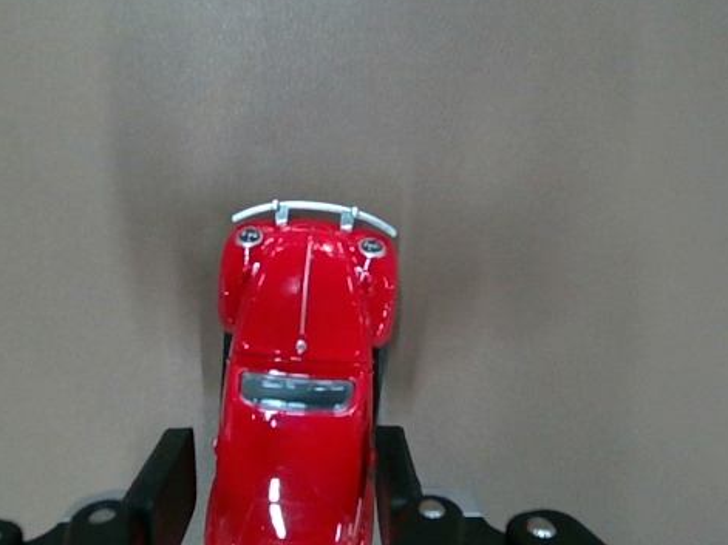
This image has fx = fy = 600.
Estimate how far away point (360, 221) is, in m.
0.16
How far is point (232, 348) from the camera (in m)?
0.14
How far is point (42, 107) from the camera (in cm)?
16.1
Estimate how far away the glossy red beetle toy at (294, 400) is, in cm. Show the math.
Physical span ≈ 3.5 cm
Opposite edges: (223, 396), (376, 405)
Span in pixels = √((376 - 223)² + (405 - 396)²) = 153 px
Distance from the camera = focal length · physical span / span in pixels = 600 · 3.5 / 153 = 13.7 cm
